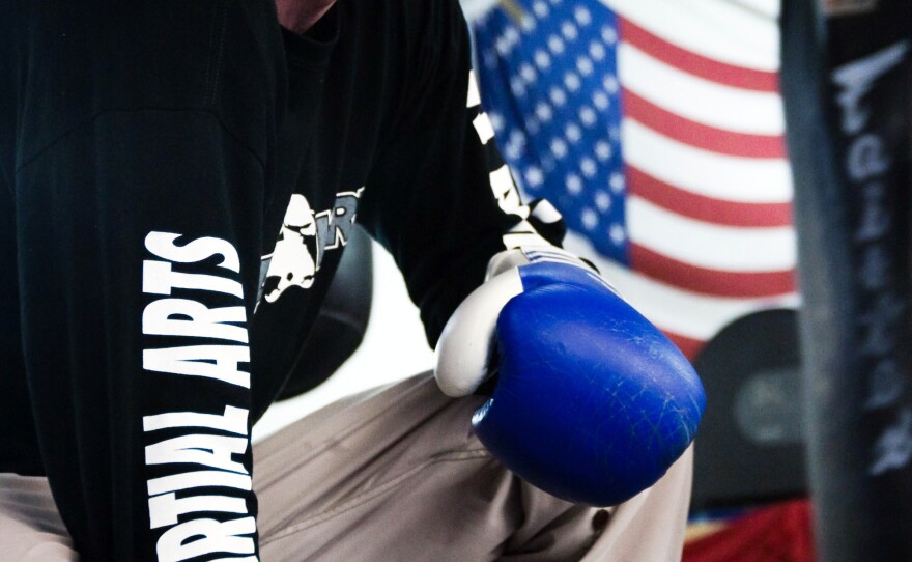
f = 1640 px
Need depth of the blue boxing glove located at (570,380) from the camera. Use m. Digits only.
1.37
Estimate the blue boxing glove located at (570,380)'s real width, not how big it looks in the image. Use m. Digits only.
0.17
